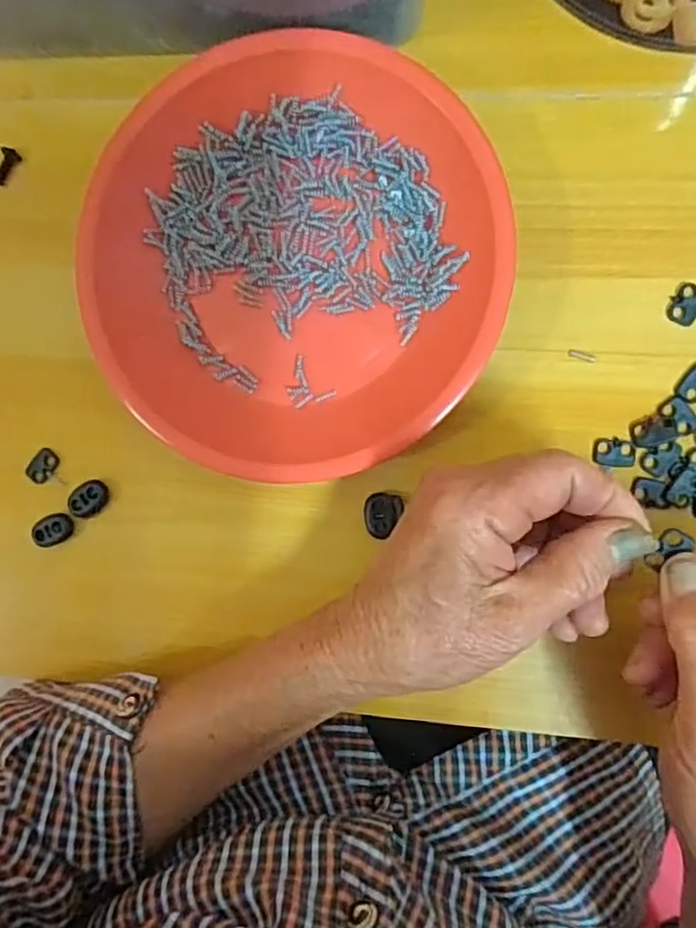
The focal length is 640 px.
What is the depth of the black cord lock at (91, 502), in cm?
32.4
